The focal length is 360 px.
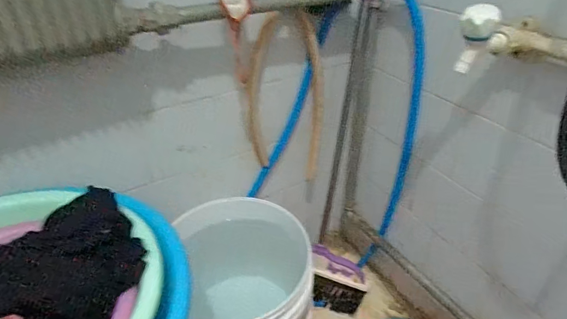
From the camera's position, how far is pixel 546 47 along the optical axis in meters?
0.477

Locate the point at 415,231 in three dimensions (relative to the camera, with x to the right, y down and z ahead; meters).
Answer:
(0.306, 0.167, 0.841)

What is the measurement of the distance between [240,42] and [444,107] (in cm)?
39.4

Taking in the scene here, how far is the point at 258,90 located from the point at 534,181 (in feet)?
1.660

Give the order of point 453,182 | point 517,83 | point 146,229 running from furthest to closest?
point 453,182 > point 517,83 > point 146,229

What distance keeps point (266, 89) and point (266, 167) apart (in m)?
0.181

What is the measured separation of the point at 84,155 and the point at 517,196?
2.392 feet

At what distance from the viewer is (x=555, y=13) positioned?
47.3 centimetres

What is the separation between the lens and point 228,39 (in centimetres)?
65.1

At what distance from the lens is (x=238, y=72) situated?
68.9 cm

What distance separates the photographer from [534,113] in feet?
1.763

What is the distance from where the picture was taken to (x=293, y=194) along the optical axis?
3.206 ft

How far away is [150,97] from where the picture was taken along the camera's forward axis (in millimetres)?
651

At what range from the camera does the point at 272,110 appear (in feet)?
2.584

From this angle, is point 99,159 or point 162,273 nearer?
point 162,273

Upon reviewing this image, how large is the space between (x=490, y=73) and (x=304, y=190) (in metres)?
0.538

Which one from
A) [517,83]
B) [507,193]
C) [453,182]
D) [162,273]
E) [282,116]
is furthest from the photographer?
[282,116]

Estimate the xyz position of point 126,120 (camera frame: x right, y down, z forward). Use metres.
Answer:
(-0.276, -0.068, 0.641)

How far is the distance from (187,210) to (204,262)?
0.164 metres

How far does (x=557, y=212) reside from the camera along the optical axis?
1.780 feet

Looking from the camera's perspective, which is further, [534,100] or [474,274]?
[474,274]

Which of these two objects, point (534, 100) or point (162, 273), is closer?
point (162, 273)

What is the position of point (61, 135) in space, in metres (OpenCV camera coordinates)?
(-0.353, -0.039, 0.581)
